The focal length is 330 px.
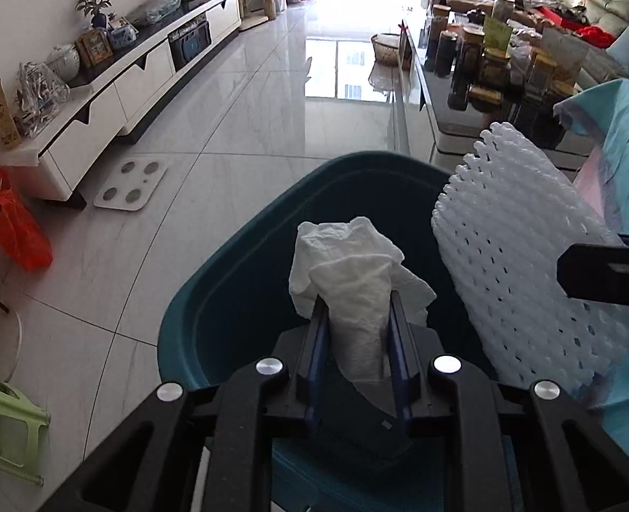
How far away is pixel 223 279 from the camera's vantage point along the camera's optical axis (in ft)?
0.538

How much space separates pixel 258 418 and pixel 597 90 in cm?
47.5

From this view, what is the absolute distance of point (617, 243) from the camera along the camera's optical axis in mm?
76

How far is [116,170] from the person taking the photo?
126.8 centimetres

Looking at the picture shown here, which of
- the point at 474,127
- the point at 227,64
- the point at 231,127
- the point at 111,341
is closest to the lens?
the point at 474,127

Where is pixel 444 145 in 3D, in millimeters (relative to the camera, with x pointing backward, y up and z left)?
(-669, 245, -290)

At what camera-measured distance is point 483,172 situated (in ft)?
0.416

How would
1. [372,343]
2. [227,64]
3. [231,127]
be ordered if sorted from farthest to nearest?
1. [227,64]
2. [231,127]
3. [372,343]

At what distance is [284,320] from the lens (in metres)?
0.229

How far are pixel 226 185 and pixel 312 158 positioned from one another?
0.347 m

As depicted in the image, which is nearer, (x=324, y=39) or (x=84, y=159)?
(x=84, y=159)

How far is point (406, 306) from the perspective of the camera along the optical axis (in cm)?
10.9

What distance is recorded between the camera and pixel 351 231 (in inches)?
4.64

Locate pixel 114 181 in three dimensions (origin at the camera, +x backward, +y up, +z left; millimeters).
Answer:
(-1224, 292, 883)

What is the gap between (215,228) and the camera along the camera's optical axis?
1.060 meters

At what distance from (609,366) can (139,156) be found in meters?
1.602

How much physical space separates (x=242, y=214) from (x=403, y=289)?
1029 mm

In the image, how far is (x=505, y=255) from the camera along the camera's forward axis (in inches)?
4.55

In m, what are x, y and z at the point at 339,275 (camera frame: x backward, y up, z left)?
(-0.106, -0.006, -0.008)

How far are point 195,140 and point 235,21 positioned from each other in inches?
58.89

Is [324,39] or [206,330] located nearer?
[206,330]

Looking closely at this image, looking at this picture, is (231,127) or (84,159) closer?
(84,159)

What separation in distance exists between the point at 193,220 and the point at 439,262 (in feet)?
3.280
